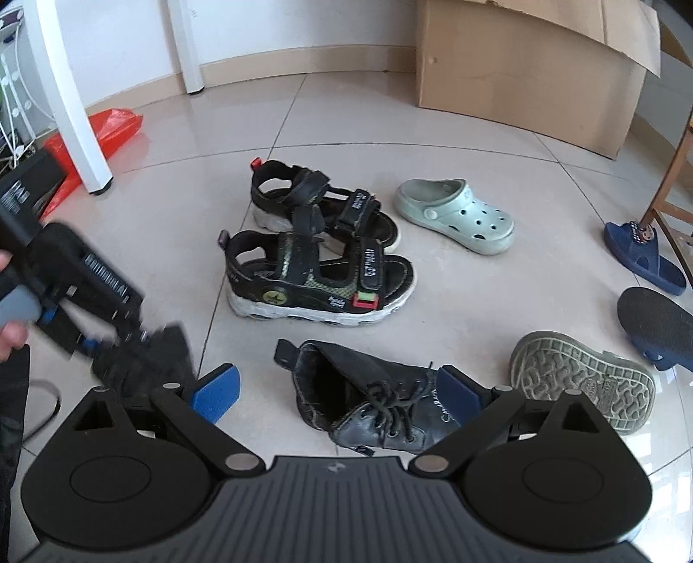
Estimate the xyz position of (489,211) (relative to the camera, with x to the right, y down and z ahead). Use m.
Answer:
(0.194, -0.101, 0.370)

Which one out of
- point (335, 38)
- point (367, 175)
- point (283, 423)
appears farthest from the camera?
point (335, 38)

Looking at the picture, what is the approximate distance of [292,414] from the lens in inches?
10.99

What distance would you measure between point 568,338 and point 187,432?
0.969 feet

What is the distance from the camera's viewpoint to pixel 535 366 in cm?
24.4

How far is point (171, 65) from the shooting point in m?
0.894

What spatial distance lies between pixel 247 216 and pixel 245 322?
18.2 centimetres

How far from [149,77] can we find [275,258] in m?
1.233

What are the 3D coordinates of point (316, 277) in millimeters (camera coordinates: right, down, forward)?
(-17, -12, 293)

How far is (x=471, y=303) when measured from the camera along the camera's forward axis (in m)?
0.341

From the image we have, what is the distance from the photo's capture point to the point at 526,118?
0.609 meters

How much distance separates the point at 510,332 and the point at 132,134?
3.401 feet

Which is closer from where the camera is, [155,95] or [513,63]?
[513,63]

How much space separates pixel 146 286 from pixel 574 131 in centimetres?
96.4

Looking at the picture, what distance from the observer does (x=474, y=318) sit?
330mm

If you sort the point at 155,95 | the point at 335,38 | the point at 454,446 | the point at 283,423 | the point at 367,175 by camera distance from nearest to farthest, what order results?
the point at 454,446
the point at 283,423
the point at 367,175
the point at 335,38
the point at 155,95

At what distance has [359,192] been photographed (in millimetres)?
380

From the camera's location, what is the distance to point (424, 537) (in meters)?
0.038

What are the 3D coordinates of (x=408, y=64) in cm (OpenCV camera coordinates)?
(24.9, -77.8, 89.5)

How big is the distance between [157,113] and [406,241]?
996mm

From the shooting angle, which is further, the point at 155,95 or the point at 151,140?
the point at 155,95

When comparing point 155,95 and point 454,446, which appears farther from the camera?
point 155,95

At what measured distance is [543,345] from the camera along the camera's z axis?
0.798 feet
